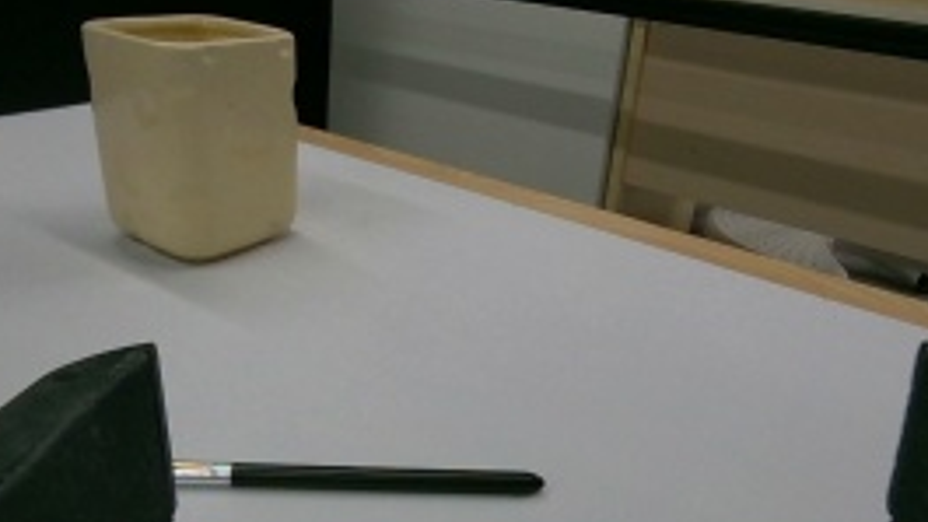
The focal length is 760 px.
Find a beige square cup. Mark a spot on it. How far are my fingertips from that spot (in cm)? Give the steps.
Where the fingertips would meet: at (524, 366), depth ~ 11.2 cm
Beige square cup: at (190, 71), depth ~ 34.2 cm
Forward = object depth - fingertip depth = 34.2 - 11.2 = 23.0 cm
Right of the fingertips ~ -13.2 cm
Down from the fingertips ~ -11.9 cm
Total distance = sqrt(forward**2 + right**2 + down**2) = sqrt(23.0**2 + (-13.2)**2 + (-11.9)**2) = 29.1 cm
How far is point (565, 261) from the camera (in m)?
0.431
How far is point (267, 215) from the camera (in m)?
0.409
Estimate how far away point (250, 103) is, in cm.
37.1
